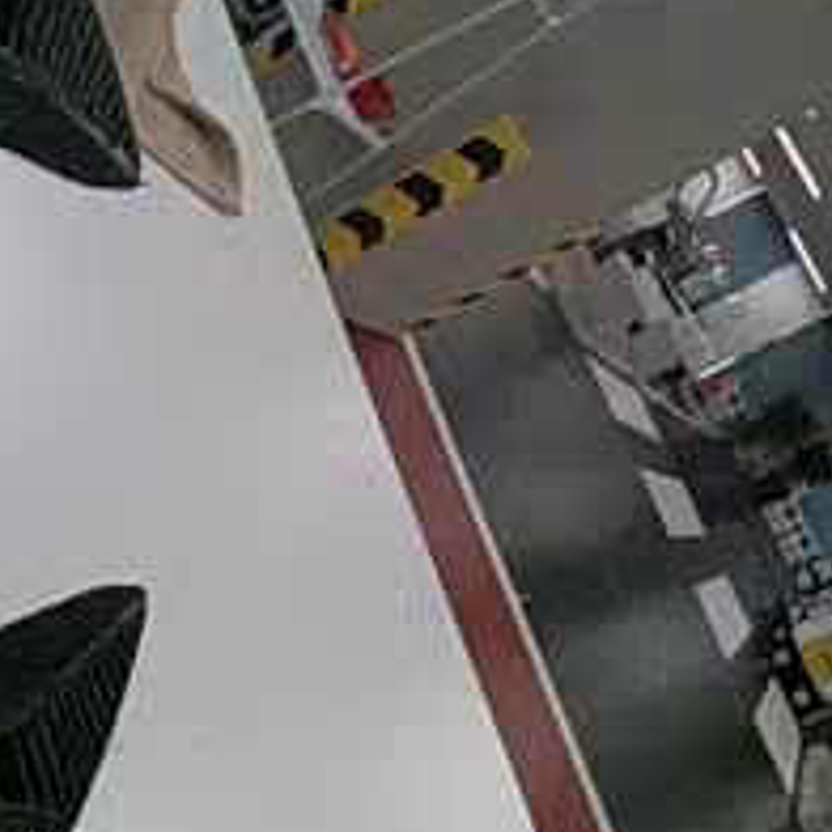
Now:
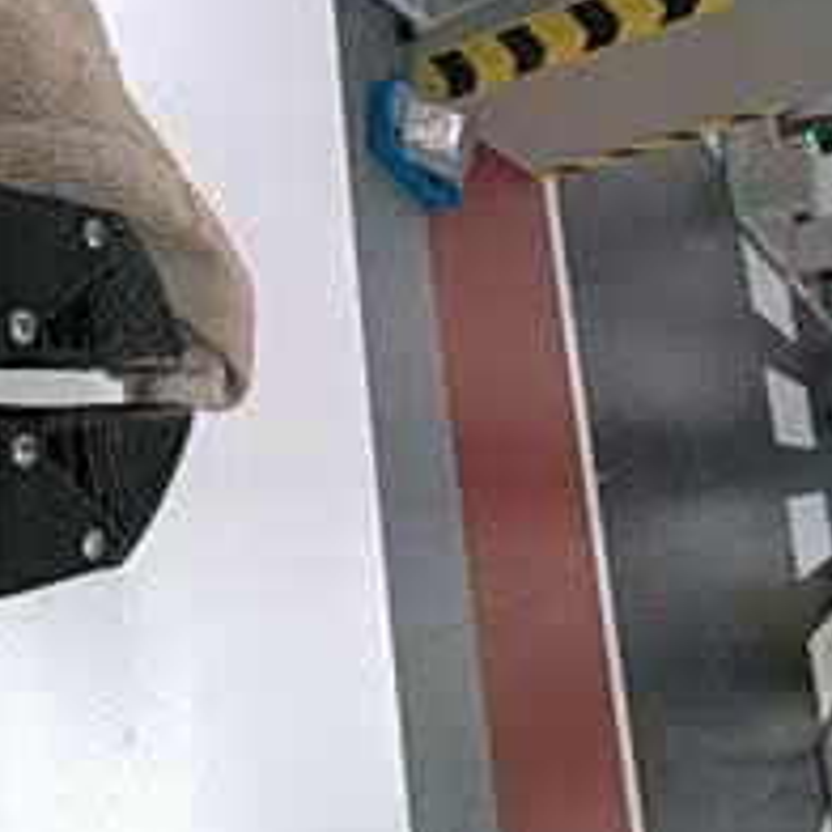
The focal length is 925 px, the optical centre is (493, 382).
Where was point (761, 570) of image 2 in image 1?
[692, 662]
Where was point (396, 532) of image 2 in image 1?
hidden
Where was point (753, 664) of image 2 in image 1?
[712, 753]
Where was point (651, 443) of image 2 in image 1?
[561, 565]
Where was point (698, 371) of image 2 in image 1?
[582, 484]
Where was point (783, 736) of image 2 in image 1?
[760, 819]
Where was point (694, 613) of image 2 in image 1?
[641, 711]
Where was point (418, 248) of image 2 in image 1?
hidden
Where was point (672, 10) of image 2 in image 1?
[485, 169]
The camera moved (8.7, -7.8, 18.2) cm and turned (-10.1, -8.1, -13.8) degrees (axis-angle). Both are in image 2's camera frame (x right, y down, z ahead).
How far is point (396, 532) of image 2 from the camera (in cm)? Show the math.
In image 1: hidden, so can't triangulate
Depth ≈ 198.0 cm
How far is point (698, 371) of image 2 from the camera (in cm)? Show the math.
In image 1: (582, 484)
Lens distortion: small
Corrected for the turn = (582, 484) rotated by (10.1, 8.1, 13.8) degrees = (707, 357)
Disparity in y = 357 − 371 = -14 px
Pixels from centre = 357 − 382 = -25 px
Depth = (focal length × move down − pixels from centre × move ahead) / disparity = (925 × (-7.8) − (-25) × 18.2) / (-14) = (-7215 − (-455)) / (-14) = -6760 / (-14) = 482.9 cm
